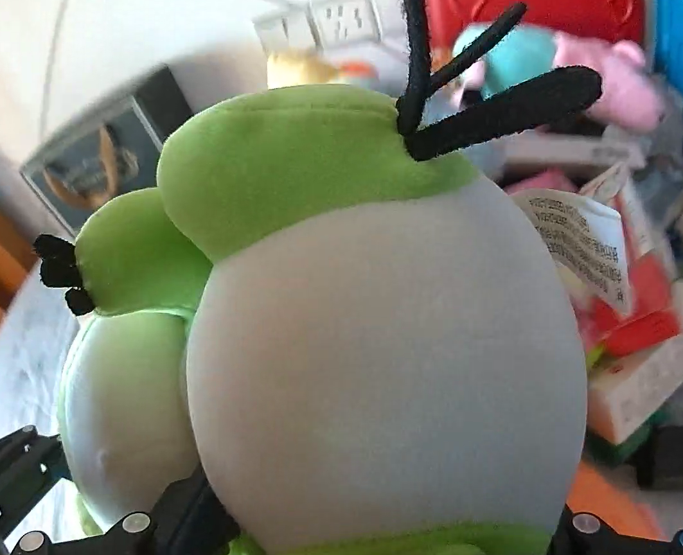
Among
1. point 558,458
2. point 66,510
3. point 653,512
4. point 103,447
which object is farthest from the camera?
point 66,510

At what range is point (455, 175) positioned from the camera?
0.249ft

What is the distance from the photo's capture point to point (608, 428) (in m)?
0.152

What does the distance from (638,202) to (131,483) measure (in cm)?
27.8

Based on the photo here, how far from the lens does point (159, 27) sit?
45.2cm

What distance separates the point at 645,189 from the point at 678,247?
5.4cm

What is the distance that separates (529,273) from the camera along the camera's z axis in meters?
0.070

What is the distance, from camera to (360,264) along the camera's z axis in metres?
0.072

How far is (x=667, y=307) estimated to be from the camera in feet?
0.435

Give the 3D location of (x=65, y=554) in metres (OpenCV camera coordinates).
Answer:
(-0.066, 0.059, 0.057)

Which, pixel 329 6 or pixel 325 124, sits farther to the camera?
pixel 329 6

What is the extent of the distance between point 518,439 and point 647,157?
0.328 meters

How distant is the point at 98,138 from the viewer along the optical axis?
17.67 inches

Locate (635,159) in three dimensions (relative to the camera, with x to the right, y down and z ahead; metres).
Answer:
(0.227, -0.104, 0.240)

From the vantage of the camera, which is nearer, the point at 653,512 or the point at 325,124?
the point at 325,124

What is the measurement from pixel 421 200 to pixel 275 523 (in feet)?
0.235

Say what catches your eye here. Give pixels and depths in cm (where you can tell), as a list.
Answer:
- white wall (126, 27)
- power strip (330, 17): 47.4 cm

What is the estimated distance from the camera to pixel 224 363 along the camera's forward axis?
73mm
